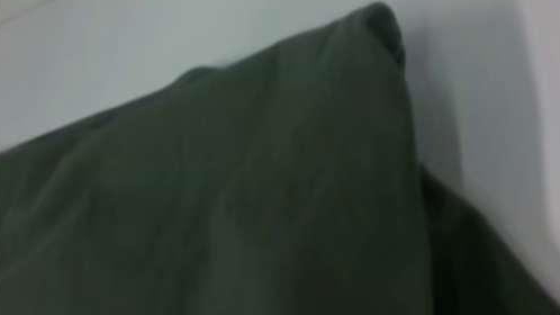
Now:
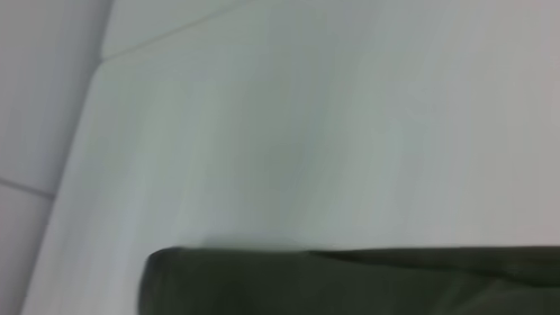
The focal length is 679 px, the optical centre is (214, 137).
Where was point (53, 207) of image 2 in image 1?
out of view
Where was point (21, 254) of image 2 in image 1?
out of view
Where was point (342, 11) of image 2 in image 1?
out of view
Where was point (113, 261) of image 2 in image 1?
out of view
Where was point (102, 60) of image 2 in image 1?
out of view
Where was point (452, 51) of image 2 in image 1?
[67, 108]
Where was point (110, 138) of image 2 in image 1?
out of view
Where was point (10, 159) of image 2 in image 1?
out of view
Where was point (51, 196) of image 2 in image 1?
out of view
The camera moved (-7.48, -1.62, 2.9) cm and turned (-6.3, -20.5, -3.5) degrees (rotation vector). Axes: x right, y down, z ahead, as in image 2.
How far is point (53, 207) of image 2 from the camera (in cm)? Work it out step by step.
Same point in image 1: out of view, so can't triangulate
Estimated depth ≈ 91.6 cm
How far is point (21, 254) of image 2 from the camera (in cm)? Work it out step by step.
Same point in image 1: out of view, so can't triangulate
Estimated depth ≈ 89.9 cm
